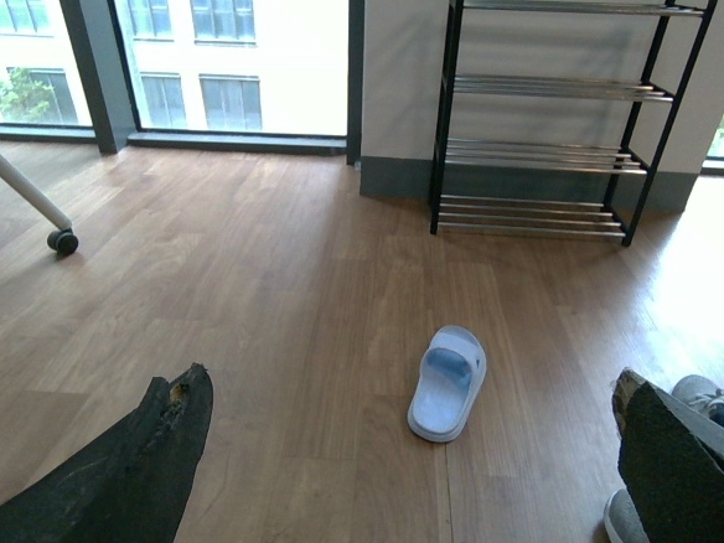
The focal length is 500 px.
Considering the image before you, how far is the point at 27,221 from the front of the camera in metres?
1.30

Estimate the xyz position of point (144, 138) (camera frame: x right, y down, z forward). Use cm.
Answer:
(-80.8, -49.5, 184.0)

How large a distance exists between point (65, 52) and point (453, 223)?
1.63 metres

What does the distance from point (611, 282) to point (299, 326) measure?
2.177 feet

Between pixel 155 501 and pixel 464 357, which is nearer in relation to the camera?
pixel 155 501

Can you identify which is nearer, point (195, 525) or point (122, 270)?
point (195, 525)

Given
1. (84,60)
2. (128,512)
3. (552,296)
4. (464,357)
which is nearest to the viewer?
(128,512)

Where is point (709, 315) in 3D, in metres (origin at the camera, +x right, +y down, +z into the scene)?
(0.678, 0.086, 0.951)

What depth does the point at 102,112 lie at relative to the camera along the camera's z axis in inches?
67.40

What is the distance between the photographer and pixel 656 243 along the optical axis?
119.2 centimetres

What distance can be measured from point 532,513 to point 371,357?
34.3 centimetres

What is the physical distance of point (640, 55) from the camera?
116.1cm

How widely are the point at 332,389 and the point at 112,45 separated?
1553 mm

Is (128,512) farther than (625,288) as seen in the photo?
No

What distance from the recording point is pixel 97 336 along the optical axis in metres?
0.89

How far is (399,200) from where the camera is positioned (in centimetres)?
141.5

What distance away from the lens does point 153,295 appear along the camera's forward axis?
100.2 cm

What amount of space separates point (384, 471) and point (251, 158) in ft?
4.40

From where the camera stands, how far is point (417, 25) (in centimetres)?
117.5

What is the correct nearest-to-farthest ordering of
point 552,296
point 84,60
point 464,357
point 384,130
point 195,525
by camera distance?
point 195,525, point 464,357, point 552,296, point 384,130, point 84,60

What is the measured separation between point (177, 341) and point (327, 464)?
37.7 cm

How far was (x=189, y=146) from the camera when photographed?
6.015 feet

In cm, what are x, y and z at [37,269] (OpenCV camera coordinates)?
(-71.8, -0.4, 109.0)
